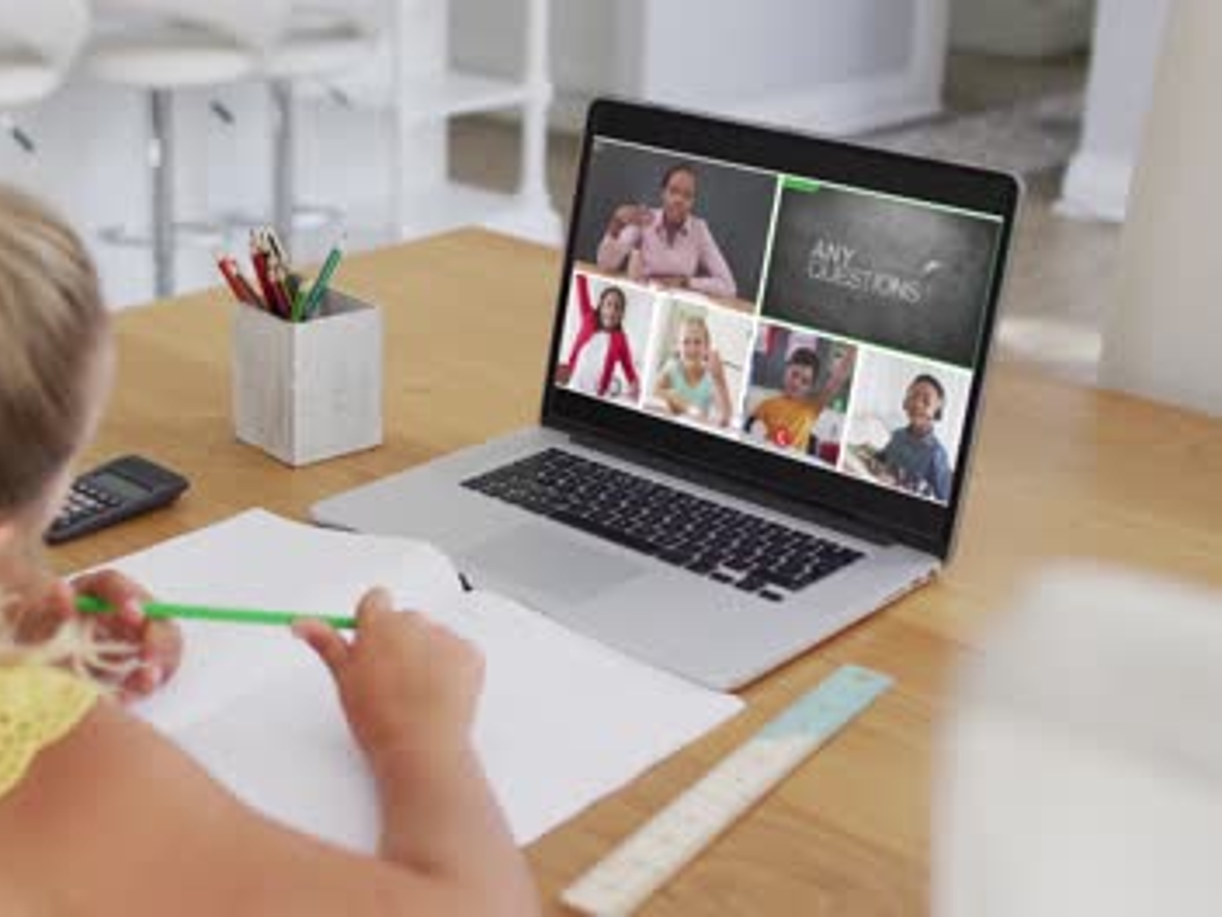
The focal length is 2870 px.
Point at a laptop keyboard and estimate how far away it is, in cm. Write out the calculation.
Location: (668, 522)
Endpoints: (463, 481), (855, 560)
Size in pixels = √((855 - 463)² + (560 - 481)²) = 400 px
Physical size ≈ 26.2 cm
Distance from the camera = focal length · physical size / size in pixels = 2870 · 26.2 / 400 = 188.0 cm
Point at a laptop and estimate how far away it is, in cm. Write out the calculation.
Location: (730, 394)
Endpoints: (529, 602), (952, 164)
Size in pixels = √((952 - 529)² + (602 - 164)²) = 609 px
Physical size ≈ 39.7 cm
Distance from the camera = focal length · physical size / size in pixels = 2870 · 39.7 / 609 = 187.1 cm
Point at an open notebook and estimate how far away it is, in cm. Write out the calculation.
Location: (300, 720)
Endpoints: (119, 567), (723, 720)
Size in pixels = √((723 - 119)² + (720 - 567)²) = 623 px
Physical size ≈ 36.2 cm
Distance from the camera = focal length · physical size / size in pixels = 2870 · 36.2 / 623 = 166.8 cm
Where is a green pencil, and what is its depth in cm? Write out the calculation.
Location: (213, 613)
Endpoints: (78, 606), (352, 623)
Size in pixels = √((352 - 78)² + (623 - 606)²) = 275 px
Physical size ≈ 15.9 cm
Distance from the camera = focal length · physical size / size in pixels = 2870 · 15.9 / 275 = 165.9 cm
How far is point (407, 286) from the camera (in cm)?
241.7
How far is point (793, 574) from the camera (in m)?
1.808
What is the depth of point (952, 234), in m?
1.798
